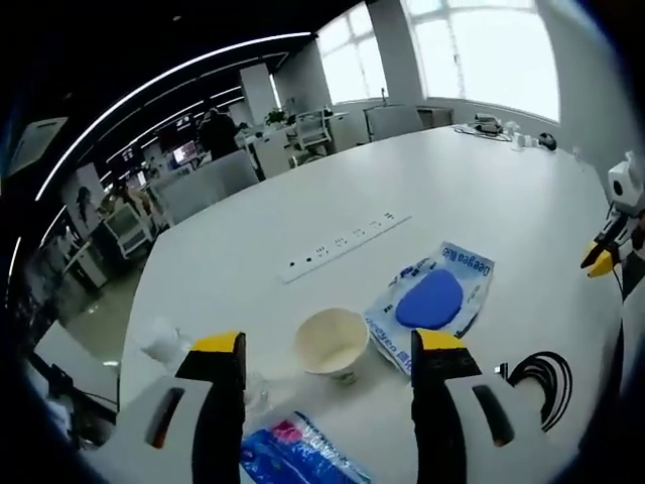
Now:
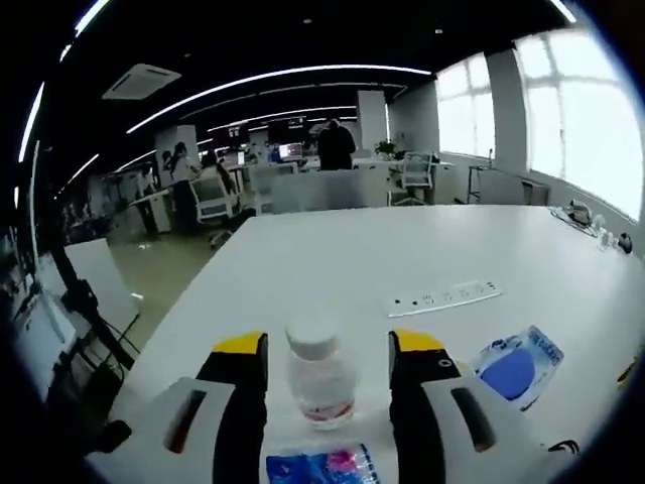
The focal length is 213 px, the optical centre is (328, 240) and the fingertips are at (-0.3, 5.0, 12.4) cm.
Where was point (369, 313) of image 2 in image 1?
[272, 286]
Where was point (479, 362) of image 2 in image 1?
[388, 297]
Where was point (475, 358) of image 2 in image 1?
[383, 294]
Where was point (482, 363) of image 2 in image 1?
[393, 297]
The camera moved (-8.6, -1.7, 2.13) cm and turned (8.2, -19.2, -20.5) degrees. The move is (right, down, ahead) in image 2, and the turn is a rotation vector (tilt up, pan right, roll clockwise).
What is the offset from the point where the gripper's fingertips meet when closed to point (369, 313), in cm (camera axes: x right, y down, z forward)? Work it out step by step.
In image 1: (272, 286)
Lens distortion: too large to triangulate
Depth by eye ≈ 35.2 cm
Right of the camera ≈ 7.1 cm
Down from the camera ≈ 12.7 cm
Offset = (right, down, depth) − fingertips = (7.1, 12.7, 35.2) − (-0.3, 5.0, 12.4) = (7.4, 7.7, 22.8) cm
Is that point where the fingertips would close? no
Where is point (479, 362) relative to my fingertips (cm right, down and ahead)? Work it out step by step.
In image 1: (388, 297)
Lens distortion: too large to triangulate
Depth by eye ≈ 20.7 cm
Right of the camera ≈ 21.2 cm
Down from the camera ≈ 17.3 cm
Offset = (right, down, depth) − fingertips = (21.2, 17.3, 20.7) − (-0.3, 5.0, 12.4) = (21.5, 12.3, 8.3) cm
Is that point where the fingertips would close? no
